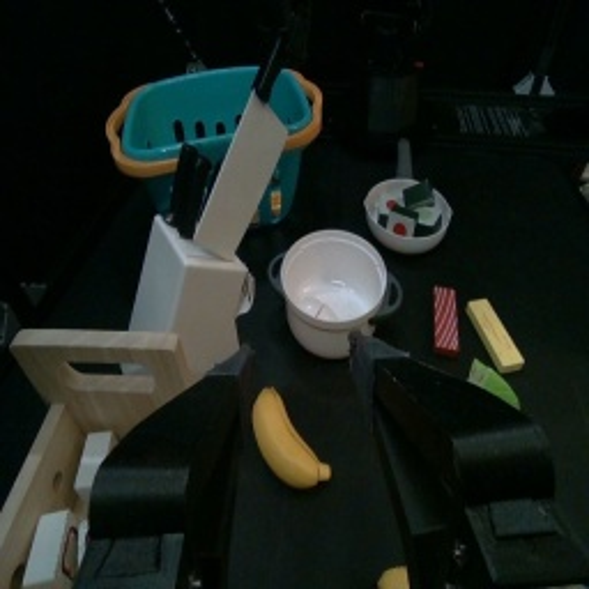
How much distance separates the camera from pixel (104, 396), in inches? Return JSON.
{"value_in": 11}

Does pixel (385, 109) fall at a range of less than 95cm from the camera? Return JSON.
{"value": true}

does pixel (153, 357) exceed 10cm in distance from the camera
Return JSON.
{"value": true}

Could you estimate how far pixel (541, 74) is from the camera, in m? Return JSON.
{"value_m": 0.70}

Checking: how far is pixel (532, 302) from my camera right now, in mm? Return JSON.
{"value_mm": 424}

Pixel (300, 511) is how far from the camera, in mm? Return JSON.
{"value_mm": 304}

